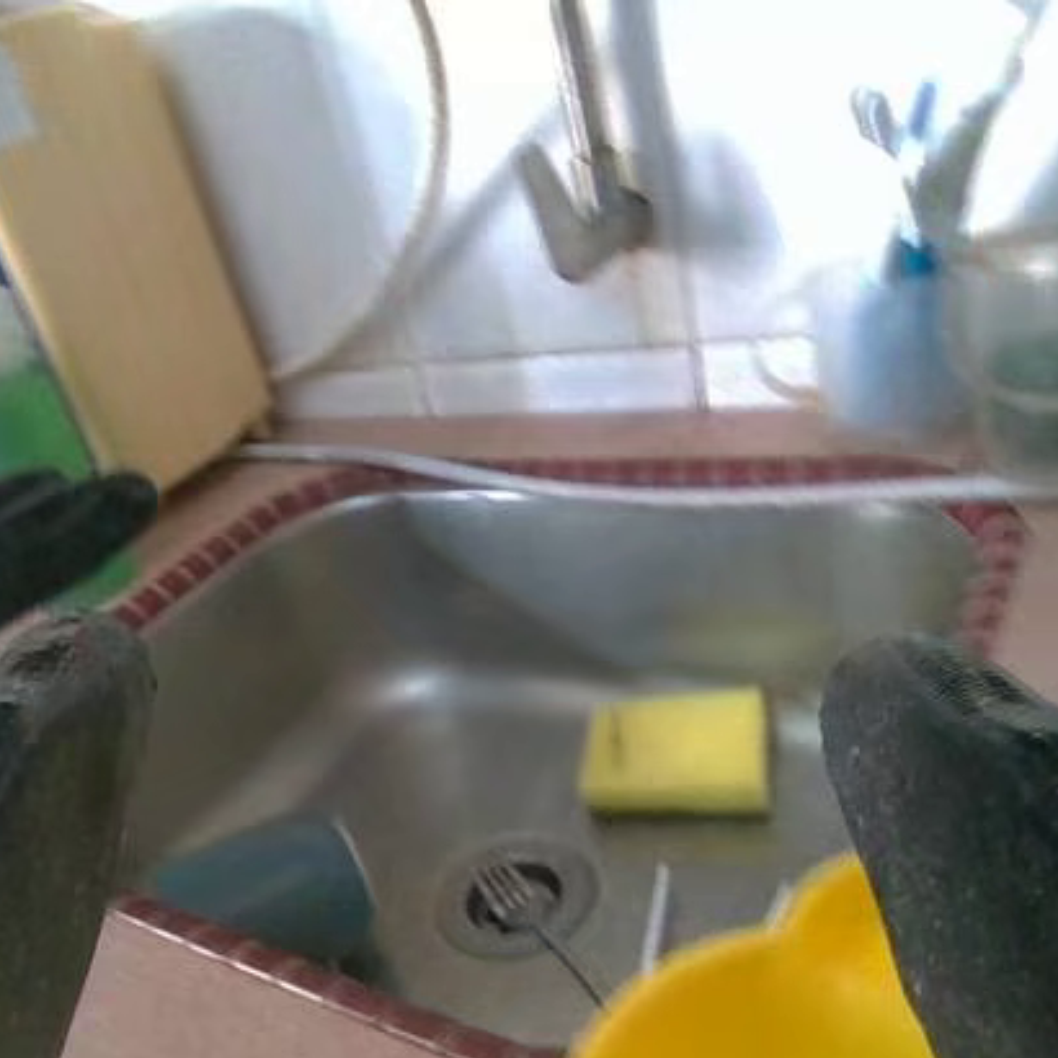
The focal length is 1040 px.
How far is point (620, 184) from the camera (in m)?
0.523
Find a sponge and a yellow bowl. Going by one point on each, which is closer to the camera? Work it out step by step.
Sponge: at (690, 749), depth ≈ 54.3 cm
Yellow bowl: at (762, 1030), depth ≈ 16.3 cm
Depths: 16.3 < 54.3
Closer to the camera: yellow bowl
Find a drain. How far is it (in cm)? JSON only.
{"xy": [556, 870], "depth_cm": 54.1}
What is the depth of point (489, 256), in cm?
61.2
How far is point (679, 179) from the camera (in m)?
0.527
